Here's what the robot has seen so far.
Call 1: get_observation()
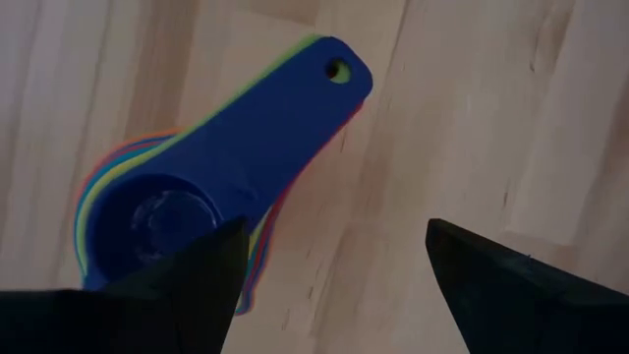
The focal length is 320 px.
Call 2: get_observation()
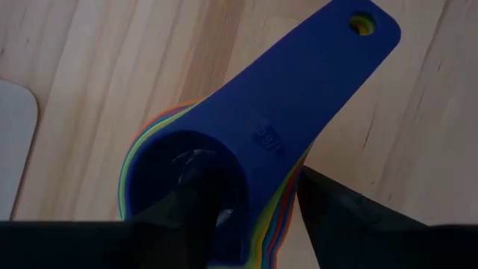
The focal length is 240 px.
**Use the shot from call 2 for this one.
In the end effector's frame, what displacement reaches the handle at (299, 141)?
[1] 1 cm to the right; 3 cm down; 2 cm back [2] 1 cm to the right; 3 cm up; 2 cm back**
2

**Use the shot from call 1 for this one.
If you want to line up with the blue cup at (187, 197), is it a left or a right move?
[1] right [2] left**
2

